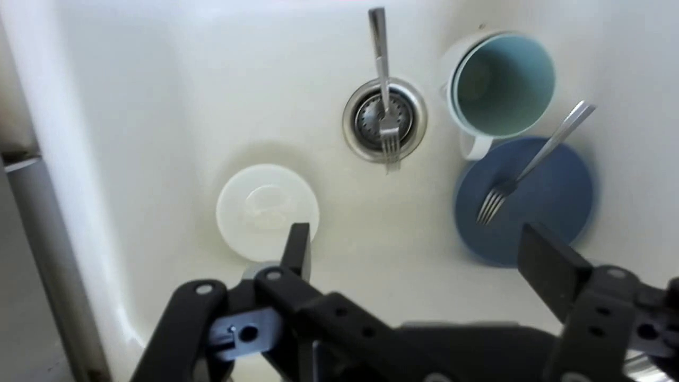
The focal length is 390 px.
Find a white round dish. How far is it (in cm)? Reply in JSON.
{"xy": [268, 211], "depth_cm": 53.7}
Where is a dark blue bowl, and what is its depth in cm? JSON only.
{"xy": [522, 203], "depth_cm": 54.9}
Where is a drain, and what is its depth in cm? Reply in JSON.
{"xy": [367, 122], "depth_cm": 52.9}
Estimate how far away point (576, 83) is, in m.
0.490
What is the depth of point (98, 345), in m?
0.423
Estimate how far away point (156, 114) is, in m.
0.495
